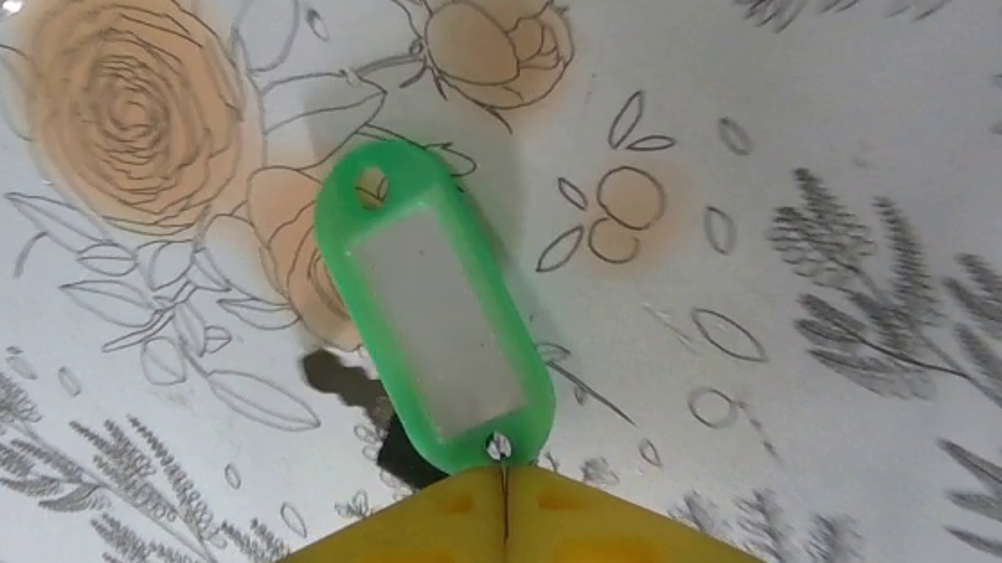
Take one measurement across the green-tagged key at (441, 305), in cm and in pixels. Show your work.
Actual size ≈ 2.1 cm
Edges: (365, 342), (501, 277)
Size in pixels = √((501 − 365)² + (342 − 277)²) = 151 px
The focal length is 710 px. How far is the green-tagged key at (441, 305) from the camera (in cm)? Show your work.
Distance from the camera = focal length × actual size / size in pixels = 710 × 2.1 / 151 = 9.9 cm
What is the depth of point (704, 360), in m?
0.096
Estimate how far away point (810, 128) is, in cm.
8.4
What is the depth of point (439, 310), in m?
0.092
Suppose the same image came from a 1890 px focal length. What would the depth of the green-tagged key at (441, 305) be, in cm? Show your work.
Distance from the camera = focal length × actual size / size in pixels = 1890 × 2.1 / 151 = 26.3 cm
